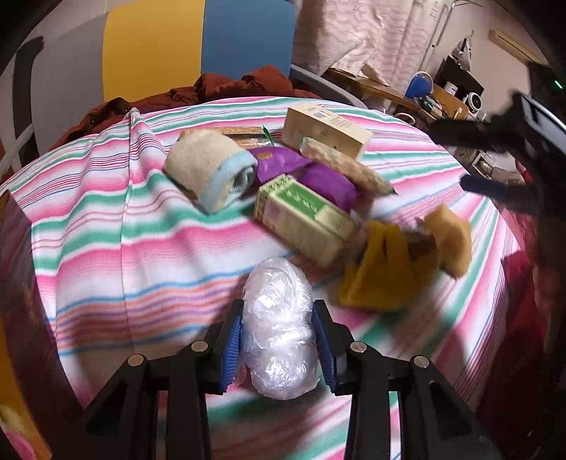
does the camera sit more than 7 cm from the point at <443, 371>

Yes

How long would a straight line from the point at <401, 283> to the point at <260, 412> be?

About 11.8 cm.

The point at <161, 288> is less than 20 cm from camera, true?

Yes

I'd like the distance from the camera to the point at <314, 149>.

The point at <314, 149> sits about 19.4 cm away.

